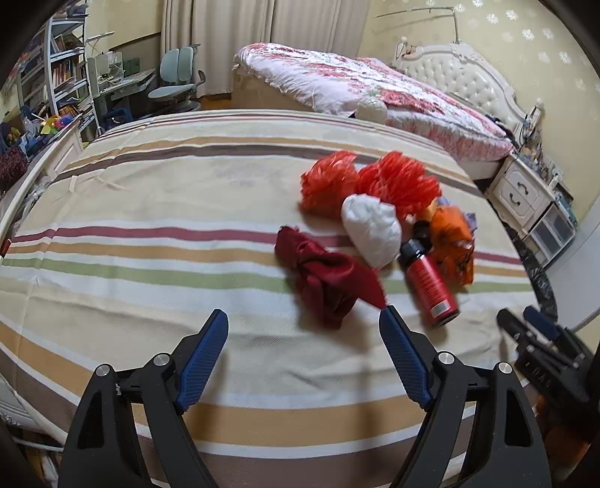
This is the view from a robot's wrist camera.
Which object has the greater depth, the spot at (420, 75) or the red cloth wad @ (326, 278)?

the spot at (420, 75)

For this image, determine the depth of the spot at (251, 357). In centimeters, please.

12.2 centimetres

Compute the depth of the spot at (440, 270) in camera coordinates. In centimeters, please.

16.8 centimetres

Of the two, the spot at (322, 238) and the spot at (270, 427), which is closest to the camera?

the spot at (270, 427)

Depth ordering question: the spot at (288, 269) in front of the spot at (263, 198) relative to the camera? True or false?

true

